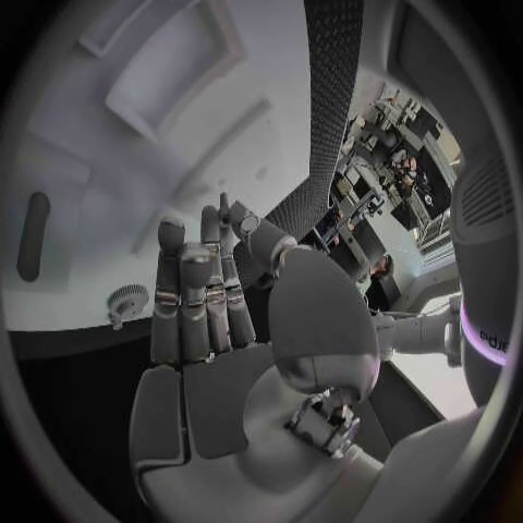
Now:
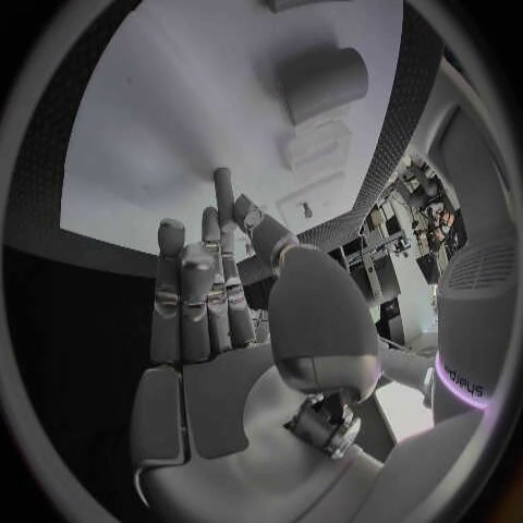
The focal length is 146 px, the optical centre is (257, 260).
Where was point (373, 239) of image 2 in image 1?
[344, 209]
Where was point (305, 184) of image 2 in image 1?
[220, 170]
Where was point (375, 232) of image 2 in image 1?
[345, 201]
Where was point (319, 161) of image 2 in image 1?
[225, 126]
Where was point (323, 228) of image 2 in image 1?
[282, 218]
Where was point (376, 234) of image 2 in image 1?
[347, 203]
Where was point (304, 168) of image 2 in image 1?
[204, 146]
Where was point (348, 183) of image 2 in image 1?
[290, 148]
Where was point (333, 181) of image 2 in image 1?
[266, 150]
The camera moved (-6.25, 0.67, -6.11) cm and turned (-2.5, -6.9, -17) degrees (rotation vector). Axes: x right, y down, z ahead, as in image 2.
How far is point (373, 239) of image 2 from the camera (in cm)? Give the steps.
Match in image 1: (344, 209)
Lens distortion: too large to triangulate
Depth by eye: about 110.7 cm
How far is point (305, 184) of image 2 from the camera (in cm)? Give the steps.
Match in image 1: (220, 170)
Lens distortion: too large to triangulate
Depth by eye: about 18.1 cm
